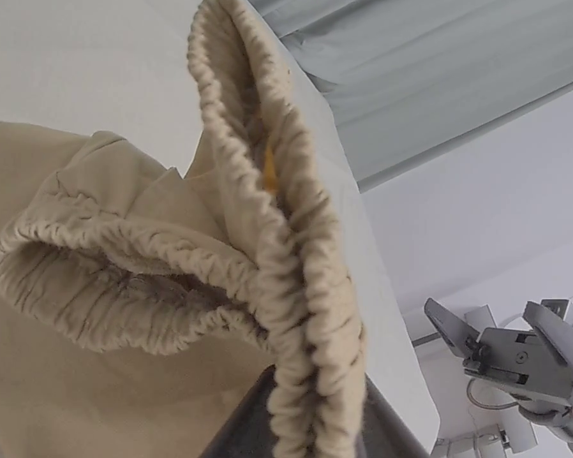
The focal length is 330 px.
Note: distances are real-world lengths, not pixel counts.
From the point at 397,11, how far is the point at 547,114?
1.431 m

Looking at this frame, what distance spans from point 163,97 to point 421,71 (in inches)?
56.27

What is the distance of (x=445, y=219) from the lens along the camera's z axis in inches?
79.88

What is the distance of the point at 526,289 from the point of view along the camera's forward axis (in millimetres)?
1863

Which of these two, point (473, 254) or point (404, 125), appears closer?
point (404, 125)

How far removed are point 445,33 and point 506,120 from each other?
3.118 ft

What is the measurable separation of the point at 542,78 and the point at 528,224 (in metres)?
0.919

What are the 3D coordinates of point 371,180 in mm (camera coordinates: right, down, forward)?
(568, -318, 2153)

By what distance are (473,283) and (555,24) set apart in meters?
1.622

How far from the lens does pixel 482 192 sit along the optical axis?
6.313 ft

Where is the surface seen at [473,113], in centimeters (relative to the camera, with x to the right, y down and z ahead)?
(110.0, -66.7, 169.7)

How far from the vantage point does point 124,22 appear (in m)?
0.321

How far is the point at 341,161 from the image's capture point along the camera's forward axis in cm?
123.7

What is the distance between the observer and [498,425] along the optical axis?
1.972 meters

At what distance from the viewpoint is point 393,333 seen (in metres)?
0.845

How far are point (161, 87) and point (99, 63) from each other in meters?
0.090

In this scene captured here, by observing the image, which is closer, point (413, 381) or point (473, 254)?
point (413, 381)

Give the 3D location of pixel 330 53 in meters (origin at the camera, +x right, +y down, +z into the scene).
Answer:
(0.176, -0.723, 1.251)

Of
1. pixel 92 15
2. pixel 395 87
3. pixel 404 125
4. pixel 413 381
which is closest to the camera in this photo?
pixel 92 15

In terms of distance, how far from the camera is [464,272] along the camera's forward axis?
1994 mm

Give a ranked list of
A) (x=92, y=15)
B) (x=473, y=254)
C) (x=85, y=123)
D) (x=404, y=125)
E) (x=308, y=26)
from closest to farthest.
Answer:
(x=85, y=123), (x=92, y=15), (x=308, y=26), (x=404, y=125), (x=473, y=254)

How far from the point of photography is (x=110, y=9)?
304 mm
